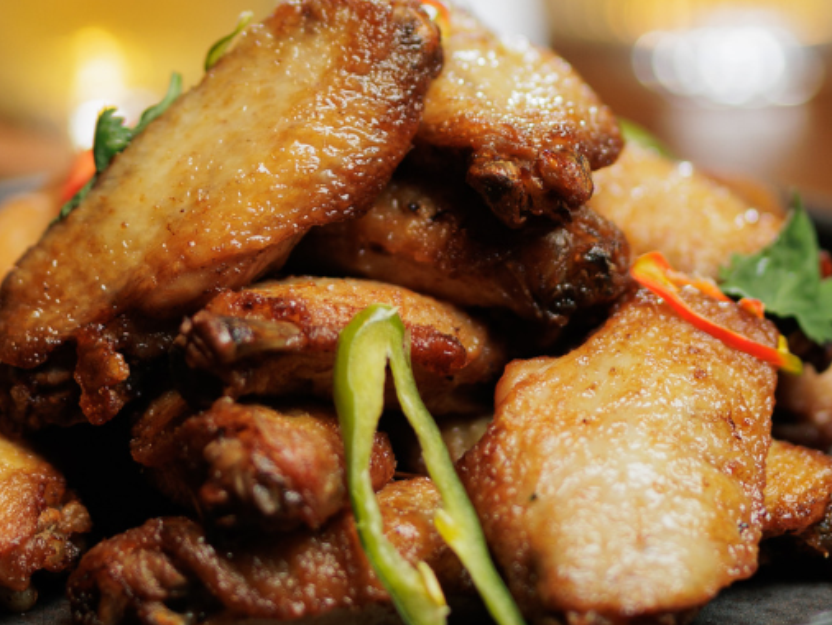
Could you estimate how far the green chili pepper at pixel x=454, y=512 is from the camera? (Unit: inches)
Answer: 17.7 inches.
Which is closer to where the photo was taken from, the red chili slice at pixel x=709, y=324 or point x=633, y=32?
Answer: The red chili slice at pixel x=709, y=324.
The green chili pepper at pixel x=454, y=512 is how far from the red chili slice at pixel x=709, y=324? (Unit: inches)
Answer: 2.0 inches.
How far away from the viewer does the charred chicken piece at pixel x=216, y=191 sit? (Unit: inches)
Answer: 18.4 inches.
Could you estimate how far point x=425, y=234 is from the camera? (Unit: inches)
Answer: 18.9 inches.
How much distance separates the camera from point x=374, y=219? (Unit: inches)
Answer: 18.9 inches.
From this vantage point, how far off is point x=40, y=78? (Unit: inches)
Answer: 27.7 inches.
